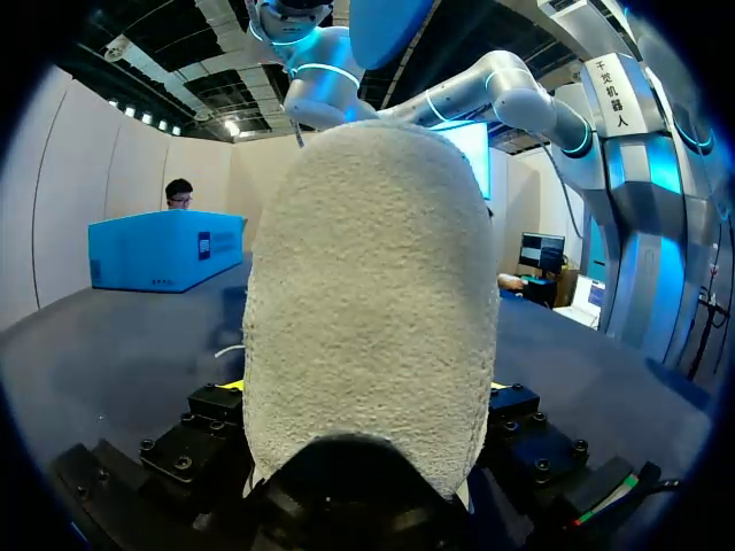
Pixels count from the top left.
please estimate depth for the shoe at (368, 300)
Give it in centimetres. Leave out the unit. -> 5.2
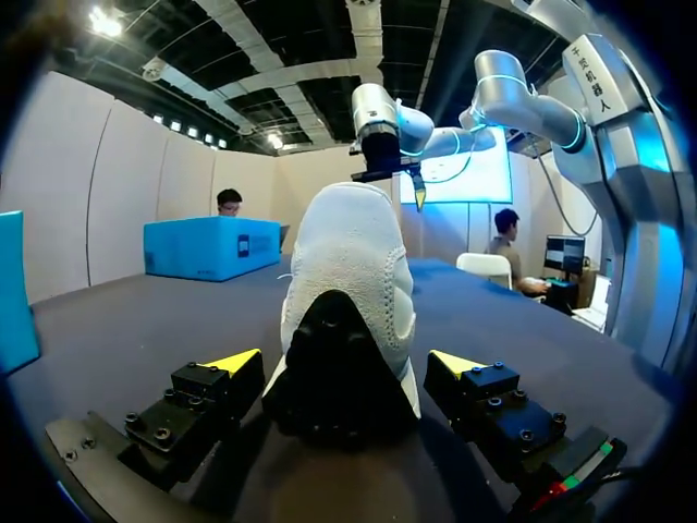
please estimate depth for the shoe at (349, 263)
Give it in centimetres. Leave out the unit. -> 8.6
